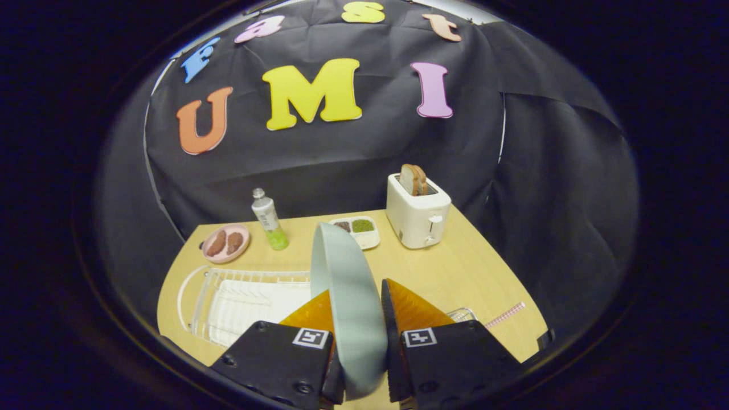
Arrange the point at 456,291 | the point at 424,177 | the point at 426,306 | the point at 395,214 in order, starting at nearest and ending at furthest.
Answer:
the point at 426,306, the point at 456,291, the point at 424,177, the point at 395,214

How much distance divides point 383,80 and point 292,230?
72.0 cm

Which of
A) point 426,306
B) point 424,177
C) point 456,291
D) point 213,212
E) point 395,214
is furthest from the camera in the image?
point 213,212

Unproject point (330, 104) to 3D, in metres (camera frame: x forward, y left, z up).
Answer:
(0.540, 0.141, 0.429)

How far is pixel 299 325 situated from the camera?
0.238 ft

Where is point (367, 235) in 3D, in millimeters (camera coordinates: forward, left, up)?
(565, 8, -93)

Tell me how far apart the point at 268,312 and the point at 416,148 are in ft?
2.601

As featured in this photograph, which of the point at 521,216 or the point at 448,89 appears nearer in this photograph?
the point at 448,89

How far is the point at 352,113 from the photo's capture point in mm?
573

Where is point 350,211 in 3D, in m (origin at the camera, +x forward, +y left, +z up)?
(0.787, 0.084, -0.010)

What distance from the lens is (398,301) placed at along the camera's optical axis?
4.15 inches

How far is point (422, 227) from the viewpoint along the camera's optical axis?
1.534ft

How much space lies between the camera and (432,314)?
0.084 meters

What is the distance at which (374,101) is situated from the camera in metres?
0.559

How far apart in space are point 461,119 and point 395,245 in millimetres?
656

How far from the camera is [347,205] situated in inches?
30.20

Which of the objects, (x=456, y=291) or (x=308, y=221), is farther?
(x=308, y=221)

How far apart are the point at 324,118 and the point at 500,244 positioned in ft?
3.431

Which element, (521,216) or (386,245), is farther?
(521,216)

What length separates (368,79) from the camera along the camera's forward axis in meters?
0.502

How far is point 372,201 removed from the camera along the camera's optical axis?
0.779 metres

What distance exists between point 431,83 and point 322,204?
73.8 centimetres

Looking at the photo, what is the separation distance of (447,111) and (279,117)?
0.658 metres
